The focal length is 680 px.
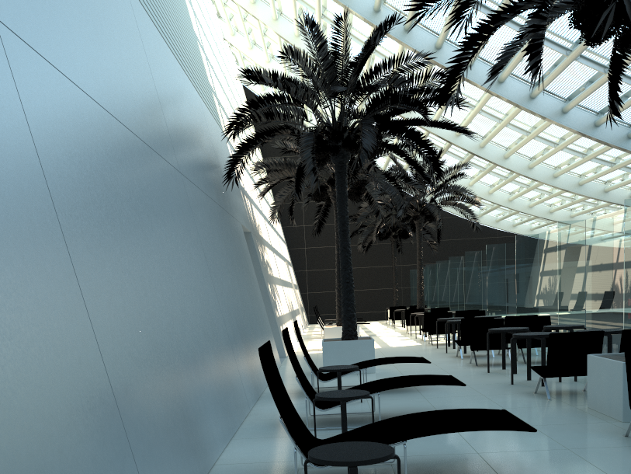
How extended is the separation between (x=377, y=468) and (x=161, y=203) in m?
3.63

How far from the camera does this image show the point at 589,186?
83.7 feet

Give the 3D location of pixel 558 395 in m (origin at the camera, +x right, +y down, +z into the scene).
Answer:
(3.32, 2.12, 9.05)

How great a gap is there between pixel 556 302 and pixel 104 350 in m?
12.0

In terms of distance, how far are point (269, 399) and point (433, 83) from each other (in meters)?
6.38

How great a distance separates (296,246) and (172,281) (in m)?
31.6

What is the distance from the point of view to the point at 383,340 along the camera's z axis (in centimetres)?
2156

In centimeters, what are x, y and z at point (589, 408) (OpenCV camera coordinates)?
(330, 203, 795)

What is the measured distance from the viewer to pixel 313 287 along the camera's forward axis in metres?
38.1

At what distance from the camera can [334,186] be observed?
61.7 feet

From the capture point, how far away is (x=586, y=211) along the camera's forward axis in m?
29.7

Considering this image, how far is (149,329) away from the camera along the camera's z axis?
17.5 ft

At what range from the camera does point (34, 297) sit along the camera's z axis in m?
3.43

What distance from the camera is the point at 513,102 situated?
19.7 m

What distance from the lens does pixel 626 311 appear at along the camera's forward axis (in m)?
9.92

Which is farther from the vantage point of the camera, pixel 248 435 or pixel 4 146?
pixel 248 435

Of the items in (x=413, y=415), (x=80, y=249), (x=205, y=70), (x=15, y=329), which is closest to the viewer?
(x=15, y=329)

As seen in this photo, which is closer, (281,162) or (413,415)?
(413,415)

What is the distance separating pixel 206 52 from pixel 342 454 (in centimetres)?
1743

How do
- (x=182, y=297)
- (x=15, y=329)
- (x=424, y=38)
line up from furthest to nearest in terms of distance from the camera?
(x=424, y=38) → (x=182, y=297) → (x=15, y=329)

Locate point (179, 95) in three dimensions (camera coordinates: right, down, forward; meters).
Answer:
(-2.17, -2.20, 11.52)

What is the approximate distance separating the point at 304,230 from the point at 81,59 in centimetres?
3243

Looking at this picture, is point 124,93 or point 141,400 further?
point 124,93
